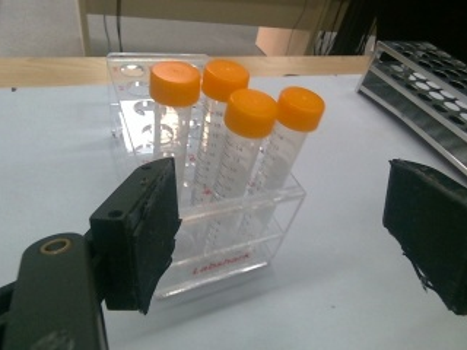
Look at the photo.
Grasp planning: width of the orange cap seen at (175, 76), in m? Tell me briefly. The true width of the orange cap seen at (175, 76) is 0.019 m.
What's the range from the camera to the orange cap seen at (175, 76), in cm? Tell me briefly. The depth of the orange cap seen at (175, 76) is 12.7 cm.
